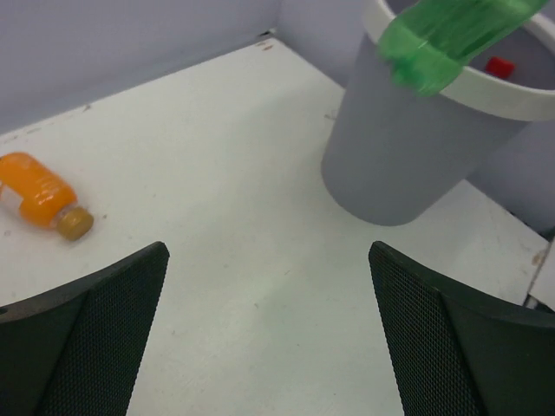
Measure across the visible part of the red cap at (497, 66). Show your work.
True size: about 3.3 cm
Edges: (487, 62), (512, 72)
Size in pixels = sqrt((512 - 487)^2 + (72 - 62)^2) = 27 px
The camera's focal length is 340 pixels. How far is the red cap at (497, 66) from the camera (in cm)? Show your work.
Distance from the camera = focal length * true size / size in pixels = 340 * 3.3 / 27 = 41.6 cm
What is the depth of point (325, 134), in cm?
62.5
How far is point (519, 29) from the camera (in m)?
0.431
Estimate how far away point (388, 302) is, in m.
0.127
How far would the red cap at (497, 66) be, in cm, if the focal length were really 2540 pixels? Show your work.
Distance from the camera = focal length * true size / size in pixels = 2540 * 3.3 / 27 = 310.4 cm
